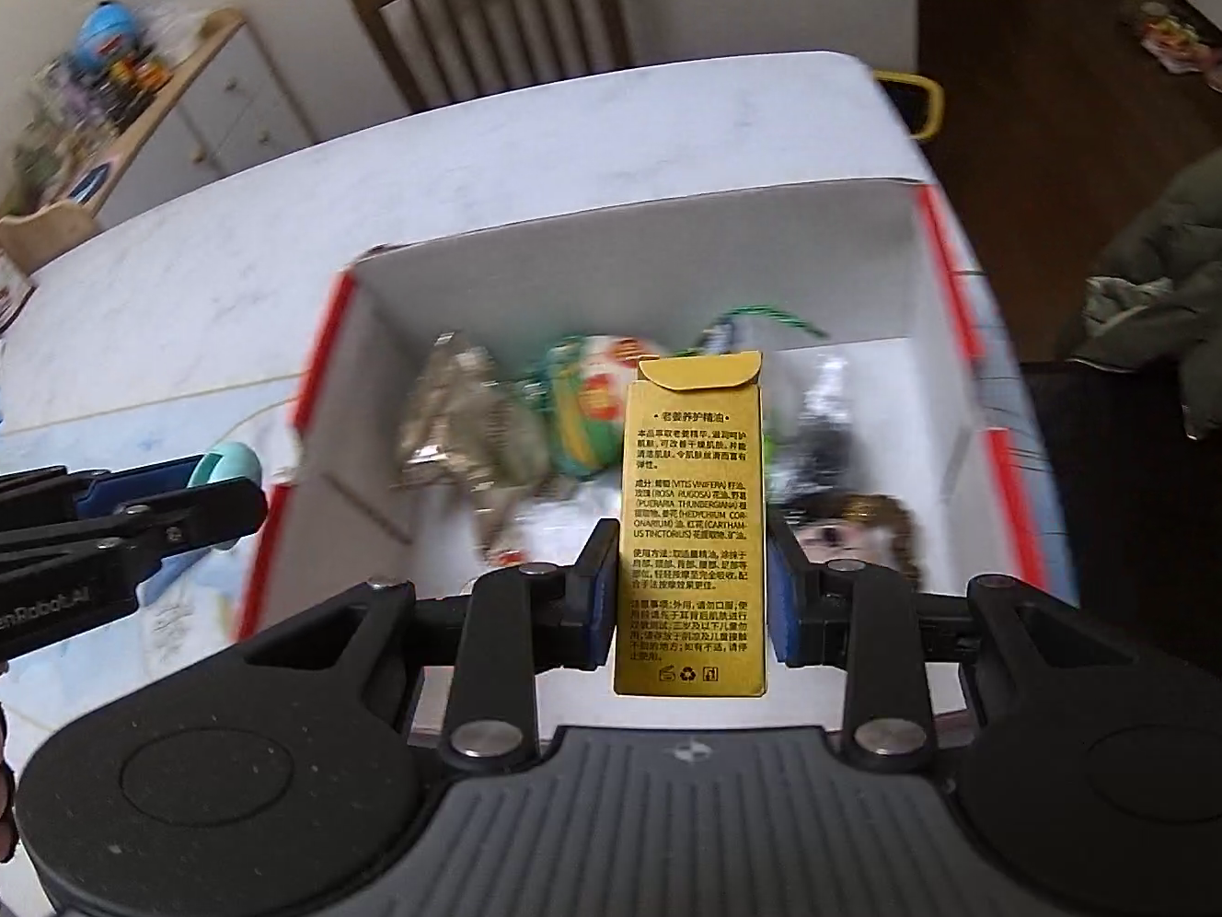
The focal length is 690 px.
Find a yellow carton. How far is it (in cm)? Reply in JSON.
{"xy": [688, 635], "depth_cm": 12.2}
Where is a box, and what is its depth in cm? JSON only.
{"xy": [858, 257], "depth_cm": 31.2}
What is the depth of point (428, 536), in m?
0.34
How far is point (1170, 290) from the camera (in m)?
0.56
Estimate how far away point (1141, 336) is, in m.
0.59
